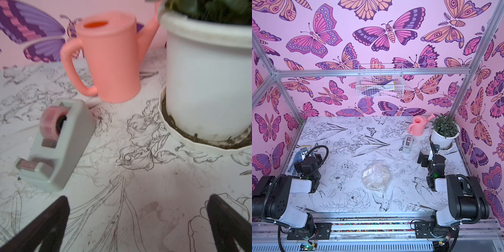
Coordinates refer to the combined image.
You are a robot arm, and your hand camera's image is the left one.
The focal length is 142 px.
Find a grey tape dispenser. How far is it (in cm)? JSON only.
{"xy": [57, 148], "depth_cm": 18.0}
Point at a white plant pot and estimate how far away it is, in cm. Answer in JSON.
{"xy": [220, 83], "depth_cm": 13.5}
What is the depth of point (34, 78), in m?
0.36
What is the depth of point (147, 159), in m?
0.20
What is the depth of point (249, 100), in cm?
14.3
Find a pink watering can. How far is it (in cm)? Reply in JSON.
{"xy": [111, 61], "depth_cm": 22.4}
